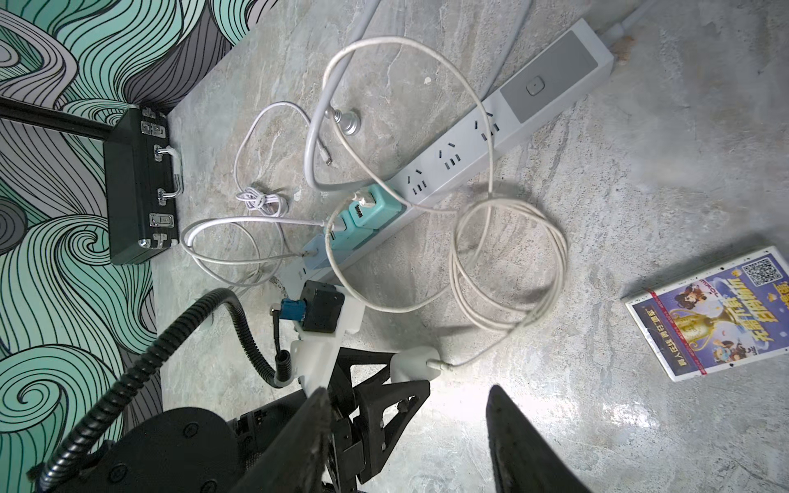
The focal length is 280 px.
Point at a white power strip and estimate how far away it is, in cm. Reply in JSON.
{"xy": [571, 67], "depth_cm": 23.0}
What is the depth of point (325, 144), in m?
0.401
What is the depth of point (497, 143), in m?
0.257
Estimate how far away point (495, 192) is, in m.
0.286
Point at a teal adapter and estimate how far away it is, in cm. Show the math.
Location: (374, 216)
Edge pixels: (356, 226), (389, 194)
Apparent size = √((389 - 356)² + (226 - 194)²) = 46 px
Actual size ≈ 4.5 cm
Distance = focal length × actual size / apparent size = 280 × 4.5 / 46 = 27.4 cm
